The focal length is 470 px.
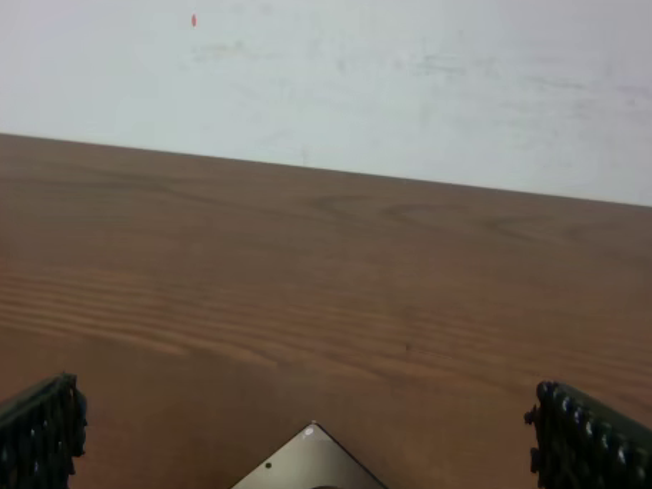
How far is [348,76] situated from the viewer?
55.5 cm

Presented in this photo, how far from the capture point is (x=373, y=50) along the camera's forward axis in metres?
0.539

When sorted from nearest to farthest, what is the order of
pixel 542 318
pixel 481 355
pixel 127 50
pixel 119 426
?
pixel 119 426 < pixel 481 355 < pixel 542 318 < pixel 127 50

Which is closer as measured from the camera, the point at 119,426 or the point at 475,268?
the point at 119,426

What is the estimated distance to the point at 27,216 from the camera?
0.451 meters

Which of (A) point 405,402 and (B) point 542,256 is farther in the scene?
(B) point 542,256

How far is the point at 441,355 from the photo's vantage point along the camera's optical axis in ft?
1.131

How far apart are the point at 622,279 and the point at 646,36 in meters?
0.280

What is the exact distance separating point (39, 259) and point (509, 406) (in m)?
0.391

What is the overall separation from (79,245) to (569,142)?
0.569 metres

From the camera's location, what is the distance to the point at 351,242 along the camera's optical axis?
469mm

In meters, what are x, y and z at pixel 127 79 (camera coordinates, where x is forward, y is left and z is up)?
(0.577, 0.249, 0.208)

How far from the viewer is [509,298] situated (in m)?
0.414

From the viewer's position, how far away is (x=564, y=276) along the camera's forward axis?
1.483ft

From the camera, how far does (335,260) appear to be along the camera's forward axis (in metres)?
0.436

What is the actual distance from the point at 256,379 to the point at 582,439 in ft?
0.823

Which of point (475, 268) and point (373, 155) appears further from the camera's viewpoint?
point (373, 155)

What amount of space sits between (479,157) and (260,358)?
41.3 centimetres

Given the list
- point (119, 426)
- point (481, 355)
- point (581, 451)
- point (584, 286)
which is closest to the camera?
point (581, 451)

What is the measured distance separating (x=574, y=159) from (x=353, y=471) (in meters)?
0.511

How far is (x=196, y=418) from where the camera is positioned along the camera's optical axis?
0.279 meters

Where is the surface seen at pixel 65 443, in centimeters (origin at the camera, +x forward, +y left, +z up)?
(8.9, 5.1, -3.9)

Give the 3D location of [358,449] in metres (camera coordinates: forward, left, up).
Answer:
(0.273, -0.019, -0.120)
